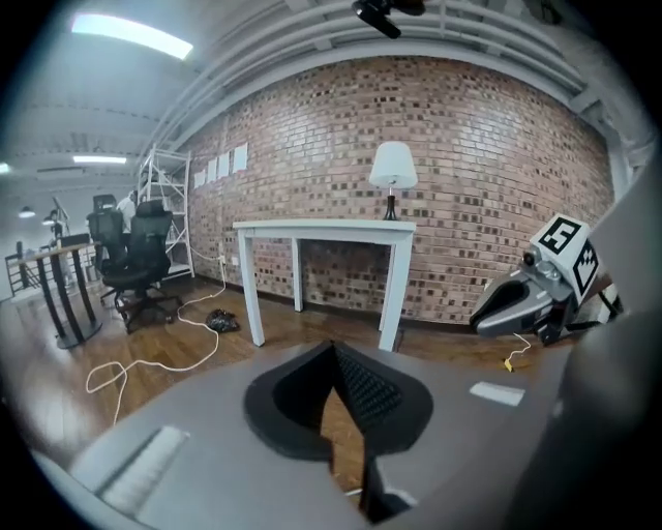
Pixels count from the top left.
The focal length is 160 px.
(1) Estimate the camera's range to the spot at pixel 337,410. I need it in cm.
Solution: About 51.9 cm.
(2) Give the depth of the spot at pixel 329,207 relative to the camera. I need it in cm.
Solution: About 113.6 cm.
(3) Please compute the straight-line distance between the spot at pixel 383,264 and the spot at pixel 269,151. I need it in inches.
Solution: About 55.3 in.
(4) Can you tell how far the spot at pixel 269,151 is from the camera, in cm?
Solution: About 119.6 cm.
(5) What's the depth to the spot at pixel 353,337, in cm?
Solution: About 101.8 cm.
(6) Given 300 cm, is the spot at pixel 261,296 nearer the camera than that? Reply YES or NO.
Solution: YES.
